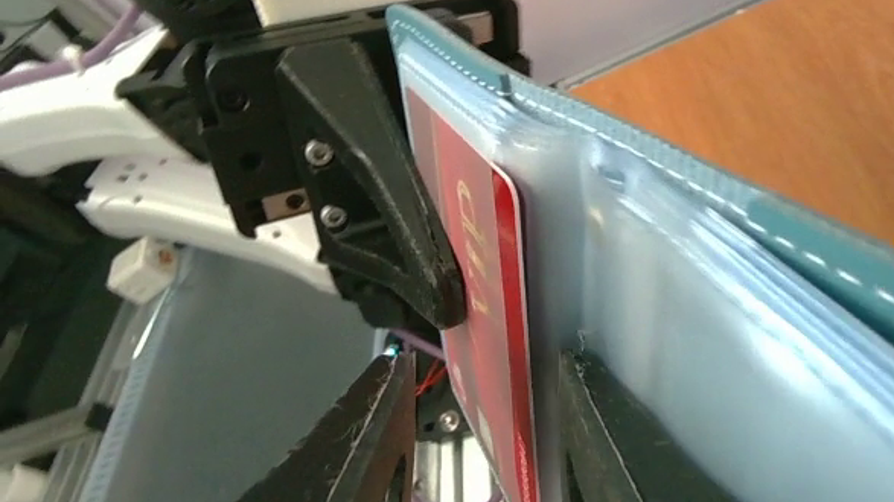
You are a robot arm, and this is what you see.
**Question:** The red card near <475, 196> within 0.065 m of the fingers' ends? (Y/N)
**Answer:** Y.

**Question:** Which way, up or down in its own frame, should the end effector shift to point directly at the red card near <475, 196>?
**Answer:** Up.

